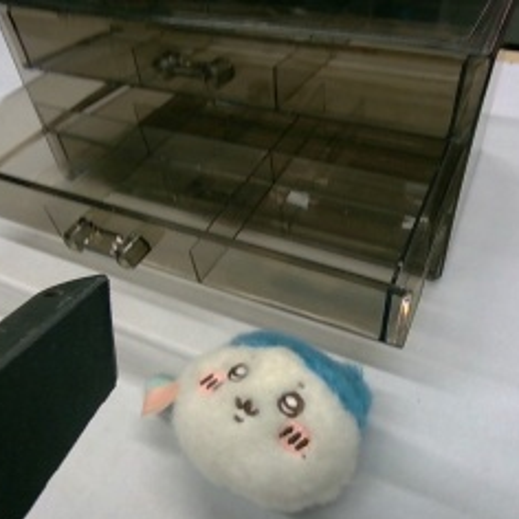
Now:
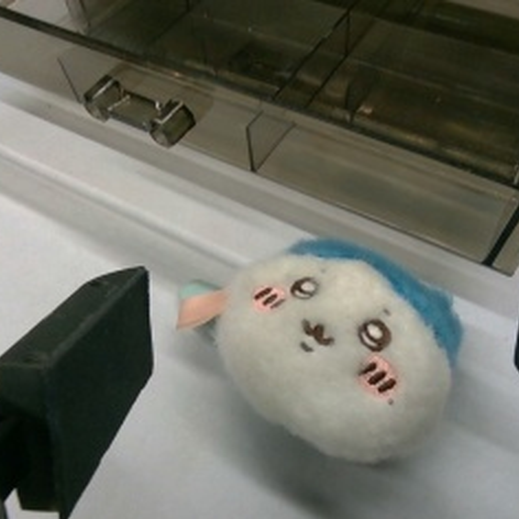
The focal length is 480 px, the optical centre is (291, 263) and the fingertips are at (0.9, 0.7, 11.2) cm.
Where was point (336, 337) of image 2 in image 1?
[260, 408]
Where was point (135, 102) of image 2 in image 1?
[104, 236]
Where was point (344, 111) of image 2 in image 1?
[281, 221]
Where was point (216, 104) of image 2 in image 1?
[167, 232]
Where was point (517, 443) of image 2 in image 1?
[429, 488]
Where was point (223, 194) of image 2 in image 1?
[183, 300]
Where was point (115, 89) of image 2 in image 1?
[88, 227]
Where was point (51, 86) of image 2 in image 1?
[39, 225]
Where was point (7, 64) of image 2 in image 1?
[3, 210]
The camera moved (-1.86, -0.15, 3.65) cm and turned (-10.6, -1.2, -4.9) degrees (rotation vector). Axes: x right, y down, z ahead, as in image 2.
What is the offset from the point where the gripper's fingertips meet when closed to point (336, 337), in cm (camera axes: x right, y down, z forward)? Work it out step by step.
In image 1: (260, 408)
Lens distortion: small
Without the rotation = (260, 408) rotated by (10.6, 1.2, 4.9) degrees = (263, 313)
Shift in x = 263 - 336 = -73 px
Pixels from centre = 263 - 291 = -28 px
Depth = (focal length × move right - pixels from centre × move ahead) / shift = (480 × (-1.86) - (-28) × 3.65) / (-73) = (-892.8 - (-102.2)) / (-73) = -790.6 / (-73) = 10.8 cm
Right of the camera = (x - centre x) × depth / focal length = (336 - 291) × 10.8 / 480 = 1.0 cm
Down from the camera = (y - centre y) × depth / focal length = (337 - 263) × 10.8 / 480 = 1.7 cm
From the fingertips = (right, down, depth) - fingertips = (1.0, 1.7, 10.8) - (0.9, 0.7, 11.2) = (0.1, 1.0, -0.4) cm
Would the fingertips close on that exact spot? yes
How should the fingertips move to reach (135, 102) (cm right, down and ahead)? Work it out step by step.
In image 1: (104, 236)
Lens distortion: small
Without the rotation = (104, 236) rotated by (10.6, 1.2, 4.9) degrees = (117, 130)
Shift in y = 130 - 102 = 28 px
Pixels from centre = 130 - 263 = -133 px
Depth = (focal length × move down - pixels from centre × move ahead) / shift = (480 × (-0.15) - (-133) × 3.65) / 28 = (-72 - (-485.45)) / 28 = 413.45 / 28 = 14.8 cm
Right of the camera = (x - centre x) × depth / focal length = (135 - 291) × 14.8 / 480 = -4.8 cm
Down from the camera = (y - centre y) × depth / focal length = (102 - 263) × 14.8 / 480 = -5.0 cm
From the fingertips = (right, down, depth) - fingertips = (-4.8, -5.0, 14.8) - (0.9, 0.7, 11.2) = (-5.7, -5.7, 3.6) cm
Would the fingertips close on that exact spot? no
